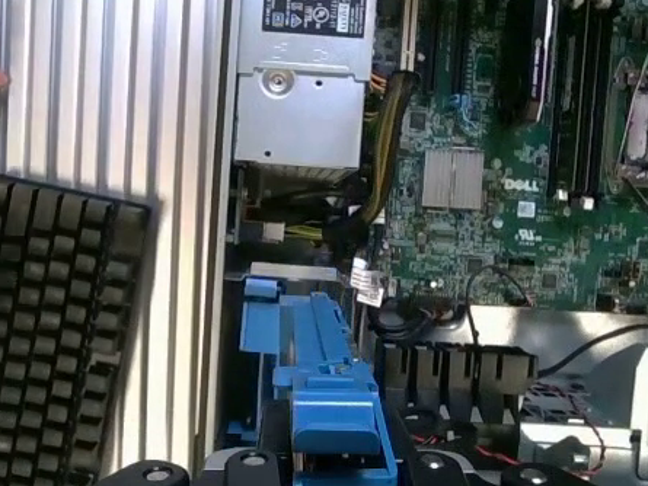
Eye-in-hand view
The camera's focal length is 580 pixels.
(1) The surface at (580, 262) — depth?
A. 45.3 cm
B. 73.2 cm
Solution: A.
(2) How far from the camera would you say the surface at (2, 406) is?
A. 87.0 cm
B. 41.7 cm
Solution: B.
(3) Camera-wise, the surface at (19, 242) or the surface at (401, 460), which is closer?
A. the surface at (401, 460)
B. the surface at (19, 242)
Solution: A.
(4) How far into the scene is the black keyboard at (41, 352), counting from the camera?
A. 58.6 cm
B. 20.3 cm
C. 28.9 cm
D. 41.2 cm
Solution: D.
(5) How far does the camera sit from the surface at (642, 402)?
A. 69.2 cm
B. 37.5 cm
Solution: B.
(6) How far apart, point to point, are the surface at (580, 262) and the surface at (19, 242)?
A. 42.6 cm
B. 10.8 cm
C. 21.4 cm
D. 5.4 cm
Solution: A.
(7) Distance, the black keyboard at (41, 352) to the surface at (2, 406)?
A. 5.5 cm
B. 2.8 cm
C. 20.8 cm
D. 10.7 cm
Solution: A.
